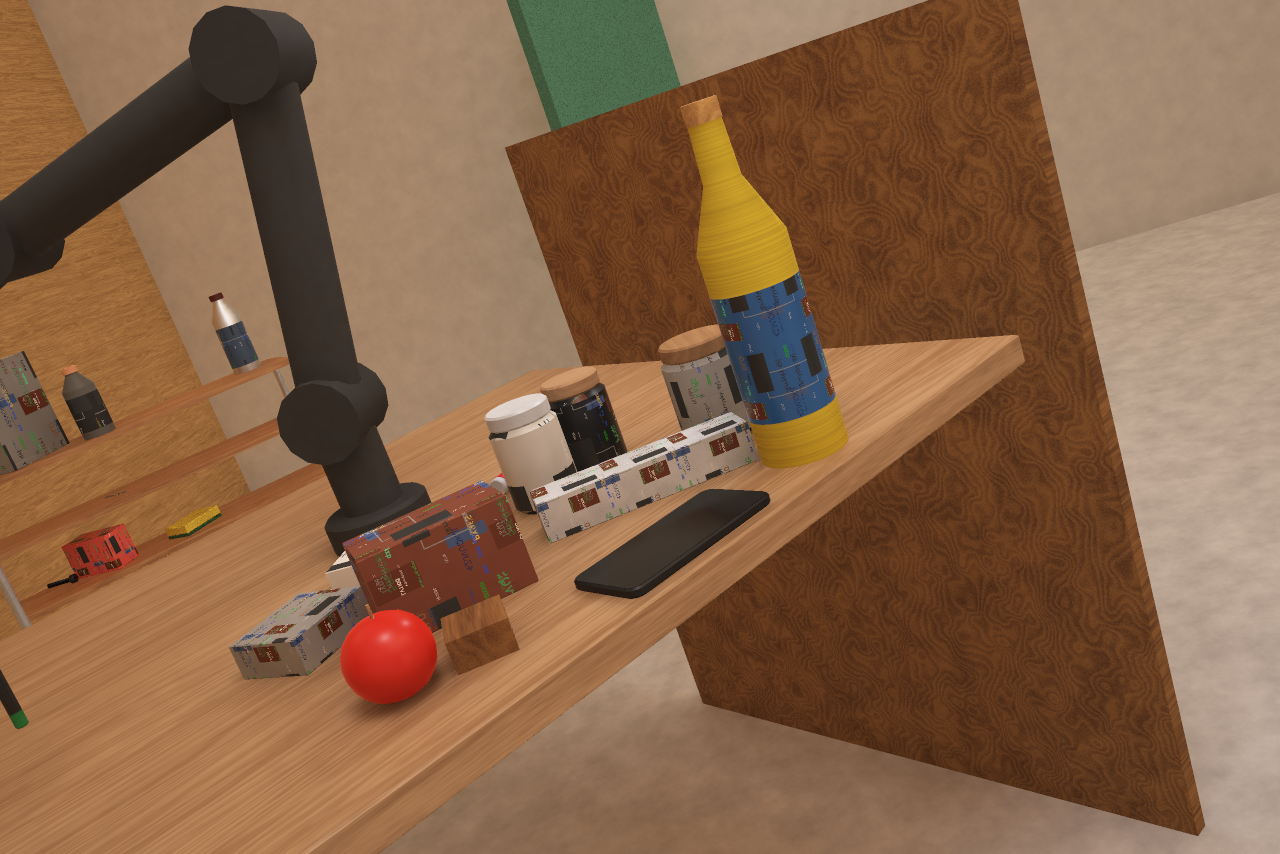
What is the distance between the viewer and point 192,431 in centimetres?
441.3

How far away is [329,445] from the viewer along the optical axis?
3.479 feet

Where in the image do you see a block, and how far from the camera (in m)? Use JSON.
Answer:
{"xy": [478, 635], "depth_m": 0.764}

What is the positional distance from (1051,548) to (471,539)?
0.723m

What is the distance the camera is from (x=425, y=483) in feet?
4.173

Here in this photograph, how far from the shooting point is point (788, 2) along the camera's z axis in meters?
3.834

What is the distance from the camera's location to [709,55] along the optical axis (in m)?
3.920

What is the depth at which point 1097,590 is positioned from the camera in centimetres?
125.0

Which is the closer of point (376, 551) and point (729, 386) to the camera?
point (376, 551)

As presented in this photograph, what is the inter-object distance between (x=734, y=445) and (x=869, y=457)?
115 mm

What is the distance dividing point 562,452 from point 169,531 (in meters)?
1.732

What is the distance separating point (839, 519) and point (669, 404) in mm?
369

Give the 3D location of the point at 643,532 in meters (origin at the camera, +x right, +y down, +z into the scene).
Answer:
(0.003, 0.082, 0.882)

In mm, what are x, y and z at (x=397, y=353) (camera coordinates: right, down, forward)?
(-946, -287, 4412)

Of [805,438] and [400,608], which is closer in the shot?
[400,608]

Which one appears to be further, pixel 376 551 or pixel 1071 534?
pixel 1071 534

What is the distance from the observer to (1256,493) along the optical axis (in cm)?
198.1

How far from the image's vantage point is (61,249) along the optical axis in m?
1.190

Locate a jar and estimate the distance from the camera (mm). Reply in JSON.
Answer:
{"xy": [528, 447], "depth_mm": 1012}
